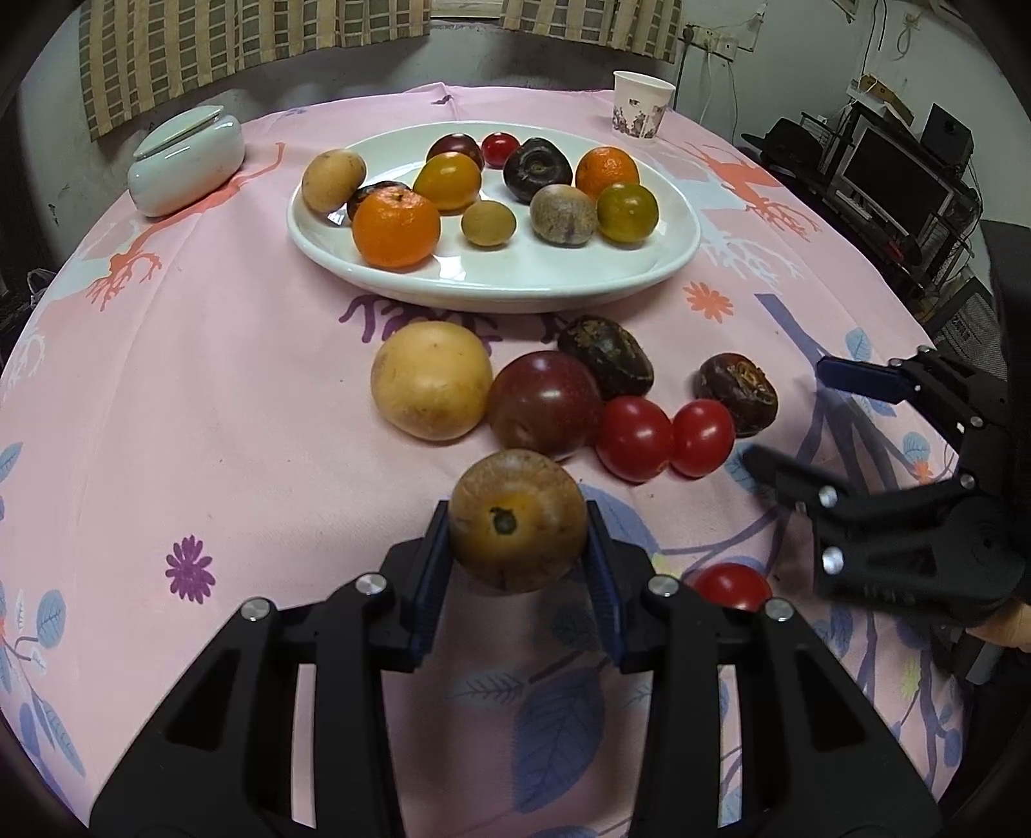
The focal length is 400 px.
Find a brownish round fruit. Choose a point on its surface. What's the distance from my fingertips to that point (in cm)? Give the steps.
Where the fingertips would meet: at (514, 512), depth ≈ 13.1 cm
Brownish round fruit: at (517, 510), depth ≈ 10.1 cm
Ahead = object depth − fingertip depth = 10.1 − 13.1 = -3.0 cm
Right of the fingertips ≈ 0.1 cm
Down from the fingertips ≈ -0.8 cm
Total distance = √(ahead² + right² + down²) = √((-3.0)² + 0.1² + (-0.8)²) = 3.1 cm
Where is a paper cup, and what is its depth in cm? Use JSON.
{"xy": [642, 97], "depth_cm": 31.9}
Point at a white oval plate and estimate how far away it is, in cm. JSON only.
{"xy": [531, 274], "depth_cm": 19.6}
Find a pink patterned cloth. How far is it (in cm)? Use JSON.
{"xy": [198, 449], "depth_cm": 12.9}
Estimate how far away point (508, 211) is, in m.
0.194
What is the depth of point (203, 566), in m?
0.105
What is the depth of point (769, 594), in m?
0.100
